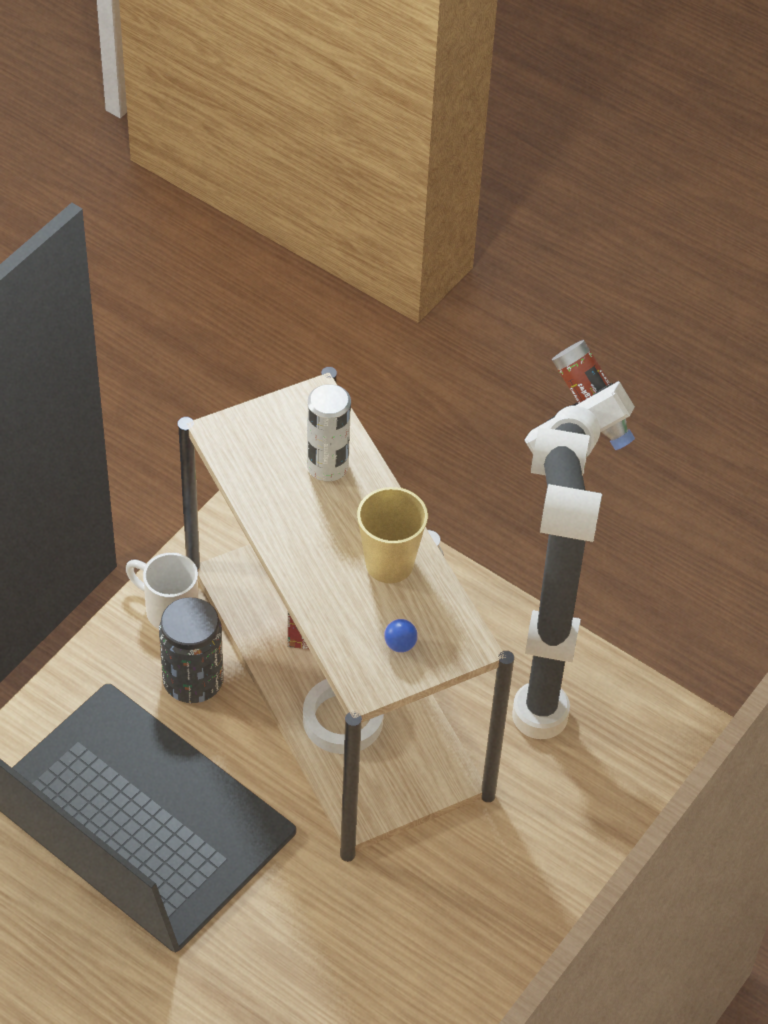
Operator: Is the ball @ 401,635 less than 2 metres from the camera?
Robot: No
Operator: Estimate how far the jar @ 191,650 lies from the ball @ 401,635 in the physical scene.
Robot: About 0.38 metres, straight-line.
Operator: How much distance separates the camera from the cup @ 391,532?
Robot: Roughly 2.92 metres.
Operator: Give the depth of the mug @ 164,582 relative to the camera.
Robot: Looks like 3.27 metres.
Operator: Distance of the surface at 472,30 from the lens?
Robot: Looks like 3.97 metres.
